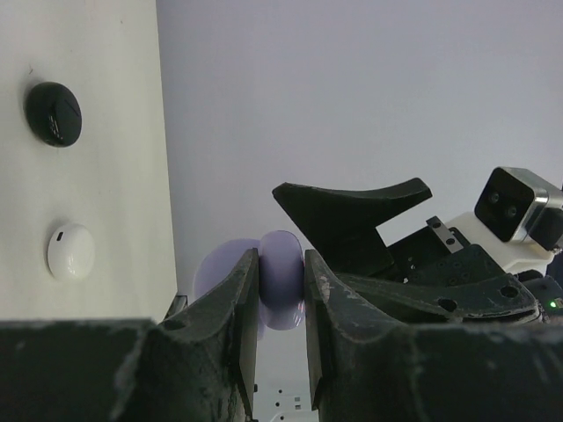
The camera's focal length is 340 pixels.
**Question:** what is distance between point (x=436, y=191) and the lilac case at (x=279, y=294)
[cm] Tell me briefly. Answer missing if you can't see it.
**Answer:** roughly 73.7 centimetres

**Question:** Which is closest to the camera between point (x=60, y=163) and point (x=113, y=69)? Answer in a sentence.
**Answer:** Point (x=60, y=163) is closer to the camera.

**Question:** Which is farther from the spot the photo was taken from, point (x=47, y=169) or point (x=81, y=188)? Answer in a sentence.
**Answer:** Point (x=81, y=188) is the farther one.

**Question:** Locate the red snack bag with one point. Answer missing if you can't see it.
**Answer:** missing

